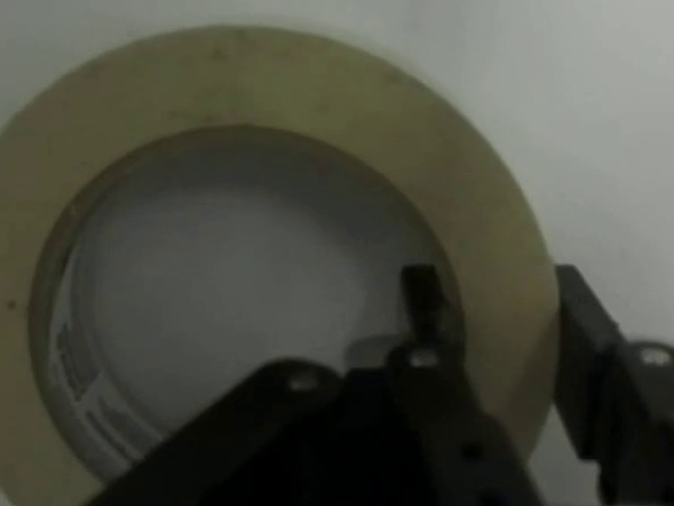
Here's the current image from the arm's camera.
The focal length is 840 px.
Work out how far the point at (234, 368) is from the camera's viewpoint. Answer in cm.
Approx. 19 cm.
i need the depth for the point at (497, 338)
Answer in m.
Approx. 0.15 m.
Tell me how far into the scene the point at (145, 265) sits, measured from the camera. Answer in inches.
Approx. 7 in.
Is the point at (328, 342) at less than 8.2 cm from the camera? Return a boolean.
False
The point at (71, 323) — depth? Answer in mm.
Approx. 178 mm.
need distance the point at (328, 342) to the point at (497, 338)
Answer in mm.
Approx. 42 mm.
